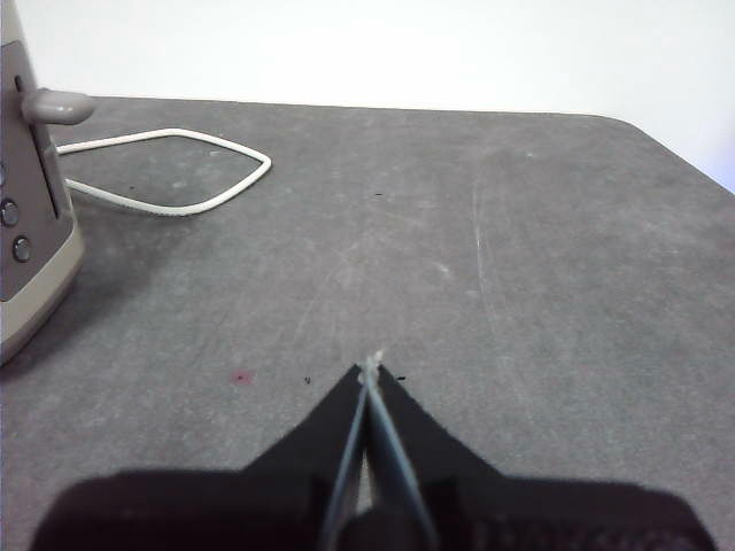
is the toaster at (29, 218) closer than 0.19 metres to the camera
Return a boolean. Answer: False
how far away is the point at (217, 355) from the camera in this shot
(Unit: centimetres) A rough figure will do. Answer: The point at (217, 355) sits about 30 centimetres away.
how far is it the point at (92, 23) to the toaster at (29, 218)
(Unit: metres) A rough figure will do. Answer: Just about 0.51 metres.
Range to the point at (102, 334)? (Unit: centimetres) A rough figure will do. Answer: Estimated at 31 centimetres.
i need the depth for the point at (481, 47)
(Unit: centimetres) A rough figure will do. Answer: 69 centimetres, roughly.
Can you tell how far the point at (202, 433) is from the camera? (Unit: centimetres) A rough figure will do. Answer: Close to 25 centimetres.
